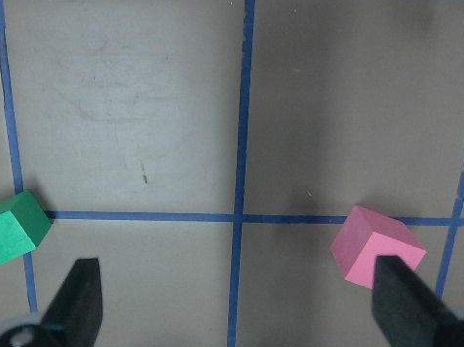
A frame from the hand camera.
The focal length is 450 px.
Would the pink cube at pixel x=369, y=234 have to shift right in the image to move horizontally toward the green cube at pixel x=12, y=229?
no

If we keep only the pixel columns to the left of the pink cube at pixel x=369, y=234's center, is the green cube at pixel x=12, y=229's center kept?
yes

